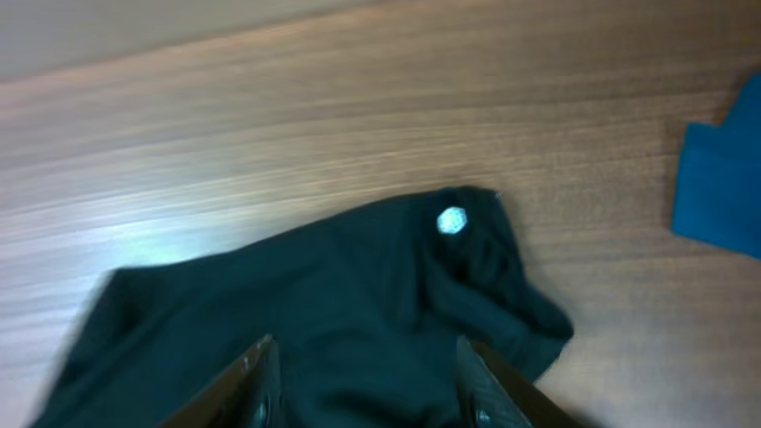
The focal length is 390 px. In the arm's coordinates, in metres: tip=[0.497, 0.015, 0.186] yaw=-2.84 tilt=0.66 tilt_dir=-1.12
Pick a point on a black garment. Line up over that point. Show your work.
Black garment: pixel (365, 287)
Going straight down, the gripper lands at: (407, 320)
Error right in the image ≈ -0.030 m
Error up in the image ≈ 0.024 m
Image right, in the arm's axes = (cos(yaw), sin(yaw)) = (cos(-2.84), sin(-2.84)) = (-0.955, -0.297)
Image up, in the arm's axes = (-sin(yaw), cos(yaw)) = (0.297, -0.955)
Move = error right · image right + error up · image up = -0.030 · (-0.955, -0.297) + 0.024 · (0.297, -0.955) = (0.036, -0.014) m
Target = tip + move = (0.497, 0.015) + (0.036, -0.014) = (0.533, 0.001) m
Length of the move = √(0.036² + (-0.014)²) = 0.039 m
Lined up already (within 0.02 m)? 0.039 ≥ 0.02, so no
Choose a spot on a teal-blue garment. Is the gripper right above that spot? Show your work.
Teal-blue garment: pixel (717, 201)
Going straight down, the gripper lands at: (407, 320)
Error right in the image ≈ 0.210 m
Error up in the image ≈ 0.079 m
Image right, in the arm's axes = (cos(yaw), sin(yaw)) = (cos(-2.84), sin(-2.84)) = (-0.955, -0.297)
Image up, in the arm's axes = (-sin(yaw), cos(yaw)) = (0.297, -0.955)
Move = error right · image right + error up · image up = 0.210 · (-0.955, -0.297) + 0.079 · (0.297, -0.955) = (-0.177, -0.138) m
Target = tip + move = (0.497, 0.015) + (-0.177, -0.138) = (0.320, -0.123) m
Length of the move = √((-0.177)² + (-0.138)²) = 0.224 m
Lined up (within 0.02 m)? 0.224 ≥ 0.02, so no
